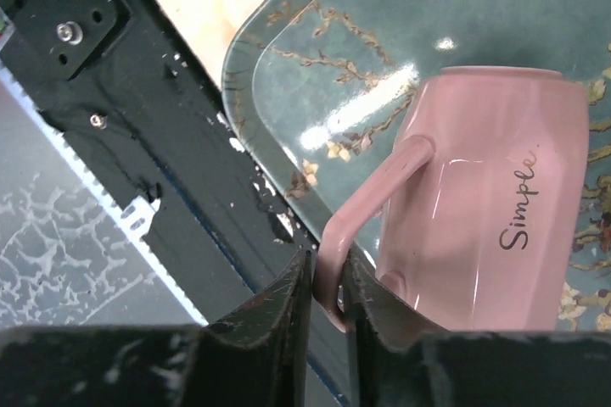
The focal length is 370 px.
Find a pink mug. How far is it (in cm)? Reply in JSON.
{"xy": [479, 178], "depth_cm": 12.6}
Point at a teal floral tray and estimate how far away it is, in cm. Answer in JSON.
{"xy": [331, 58], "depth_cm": 20.0}
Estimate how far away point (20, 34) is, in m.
0.238
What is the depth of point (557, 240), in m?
0.128
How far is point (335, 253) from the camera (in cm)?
12.5
